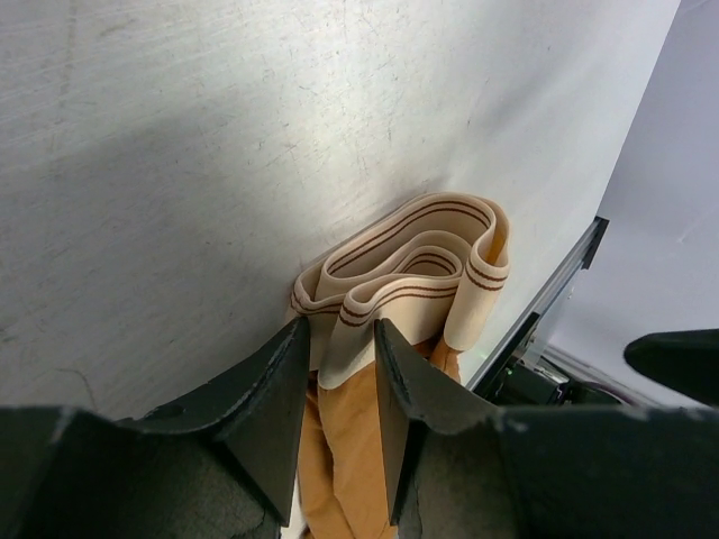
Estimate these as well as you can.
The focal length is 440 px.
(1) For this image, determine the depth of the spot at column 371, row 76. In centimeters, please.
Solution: Depth: 12.9cm.
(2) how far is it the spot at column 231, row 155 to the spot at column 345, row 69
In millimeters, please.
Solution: That's roughly 42mm.
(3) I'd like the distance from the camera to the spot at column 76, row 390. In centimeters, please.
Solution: 10.0cm or so.
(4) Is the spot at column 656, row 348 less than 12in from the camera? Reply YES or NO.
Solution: YES
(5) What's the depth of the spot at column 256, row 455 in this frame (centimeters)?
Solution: Somewhere near 7.3cm.
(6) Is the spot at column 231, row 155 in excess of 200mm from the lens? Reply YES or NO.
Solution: NO
